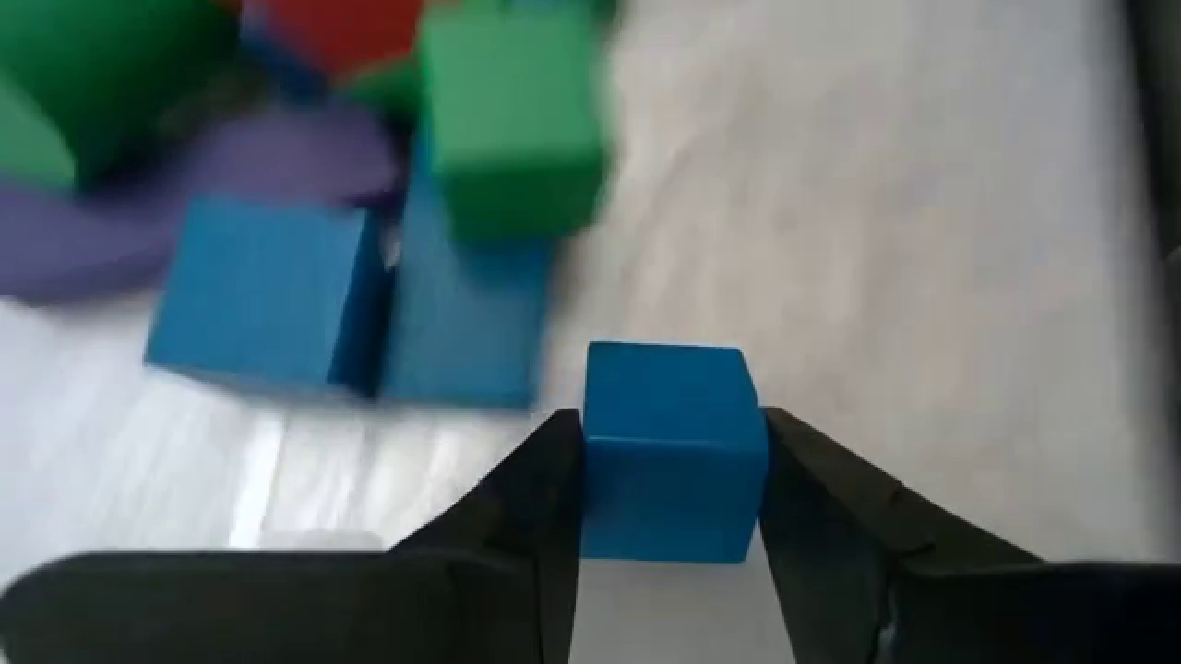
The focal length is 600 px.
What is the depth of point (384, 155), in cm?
12.1
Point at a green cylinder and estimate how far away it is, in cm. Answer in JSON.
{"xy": [104, 58], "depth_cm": 9.8}
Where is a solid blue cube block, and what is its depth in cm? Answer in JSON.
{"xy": [473, 288], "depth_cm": 11.2}
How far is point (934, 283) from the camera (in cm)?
15.0
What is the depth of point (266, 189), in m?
0.115
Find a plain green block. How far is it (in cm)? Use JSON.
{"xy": [510, 63], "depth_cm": 9.8}
